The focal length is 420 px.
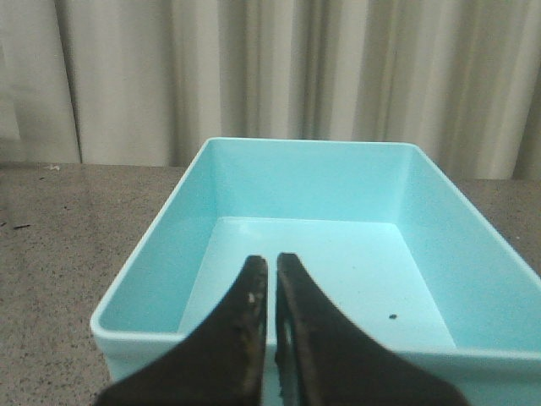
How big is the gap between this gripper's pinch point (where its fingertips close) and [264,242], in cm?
34.4

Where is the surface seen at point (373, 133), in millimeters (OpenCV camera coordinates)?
(166, -86, 680)

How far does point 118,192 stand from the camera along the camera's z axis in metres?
0.580

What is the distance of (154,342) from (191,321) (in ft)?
0.513

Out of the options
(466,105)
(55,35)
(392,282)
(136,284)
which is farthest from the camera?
(466,105)

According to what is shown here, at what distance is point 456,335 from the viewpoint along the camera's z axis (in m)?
0.324

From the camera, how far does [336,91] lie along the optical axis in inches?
25.34

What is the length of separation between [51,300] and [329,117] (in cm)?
46.2

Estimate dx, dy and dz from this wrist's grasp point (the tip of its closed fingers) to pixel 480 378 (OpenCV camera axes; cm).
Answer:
(9.7, 5.6, 7.9)

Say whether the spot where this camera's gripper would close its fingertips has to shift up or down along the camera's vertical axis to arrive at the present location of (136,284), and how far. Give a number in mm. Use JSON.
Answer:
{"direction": "down", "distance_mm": 26}

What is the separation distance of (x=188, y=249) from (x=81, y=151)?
0.397 metres

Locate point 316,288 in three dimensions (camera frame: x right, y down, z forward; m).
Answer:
(0.010, 0.022, 0.090)

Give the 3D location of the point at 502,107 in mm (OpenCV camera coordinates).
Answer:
(346, -117, 630)

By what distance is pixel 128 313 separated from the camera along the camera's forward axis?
23.7cm

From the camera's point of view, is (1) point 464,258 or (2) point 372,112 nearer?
(1) point 464,258

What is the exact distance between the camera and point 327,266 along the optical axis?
0.419m

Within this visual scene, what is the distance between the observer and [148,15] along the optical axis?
1.933 ft

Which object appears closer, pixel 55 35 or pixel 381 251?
pixel 381 251

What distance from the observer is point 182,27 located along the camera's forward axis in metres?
0.619

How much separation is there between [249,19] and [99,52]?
224 millimetres

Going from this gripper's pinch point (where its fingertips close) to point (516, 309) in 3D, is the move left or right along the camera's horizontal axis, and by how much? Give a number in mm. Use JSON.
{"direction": "right", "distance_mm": 148}

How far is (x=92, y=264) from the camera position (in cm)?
42.3

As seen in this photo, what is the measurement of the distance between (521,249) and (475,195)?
0.147m

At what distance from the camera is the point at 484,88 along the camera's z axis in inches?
25.25

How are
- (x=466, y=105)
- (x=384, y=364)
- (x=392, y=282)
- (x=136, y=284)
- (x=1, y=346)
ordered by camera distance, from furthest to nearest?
1. (x=466, y=105)
2. (x=392, y=282)
3. (x=1, y=346)
4. (x=136, y=284)
5. (x=384, y=364)

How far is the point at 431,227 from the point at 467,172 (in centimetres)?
34.3
